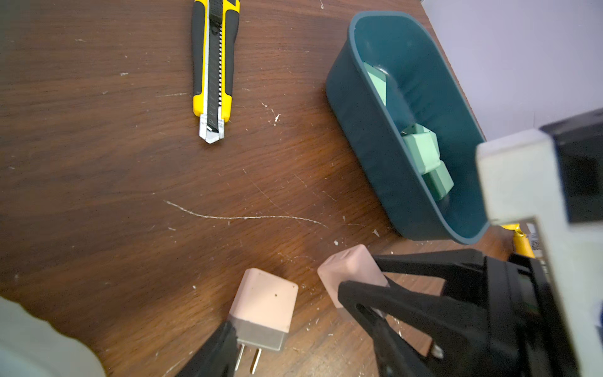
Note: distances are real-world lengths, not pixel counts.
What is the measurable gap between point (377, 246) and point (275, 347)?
148 millimetres

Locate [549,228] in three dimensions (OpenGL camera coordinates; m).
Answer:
(0.086, -0.007, -0.073)

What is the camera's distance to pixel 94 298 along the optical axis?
0.416 ft

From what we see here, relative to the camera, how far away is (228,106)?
0.181m

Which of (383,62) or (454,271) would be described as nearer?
(454,271)

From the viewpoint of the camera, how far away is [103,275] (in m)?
0.131

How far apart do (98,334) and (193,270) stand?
0.189 ft

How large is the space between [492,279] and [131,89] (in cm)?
27.0

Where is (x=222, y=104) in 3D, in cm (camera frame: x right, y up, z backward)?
(-6.7, 8.0, -17.9)

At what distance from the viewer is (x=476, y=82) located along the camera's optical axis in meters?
0.453

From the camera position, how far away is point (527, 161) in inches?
2.89

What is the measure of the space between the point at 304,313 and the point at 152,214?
5.49 inches

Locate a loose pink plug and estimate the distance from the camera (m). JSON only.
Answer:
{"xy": [264, 306], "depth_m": 0.144}

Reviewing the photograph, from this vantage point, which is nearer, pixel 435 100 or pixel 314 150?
pixel 314 150

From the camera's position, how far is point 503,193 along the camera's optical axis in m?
0.078

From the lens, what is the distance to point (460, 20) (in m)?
0.445

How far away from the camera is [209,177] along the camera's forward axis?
0.570ft
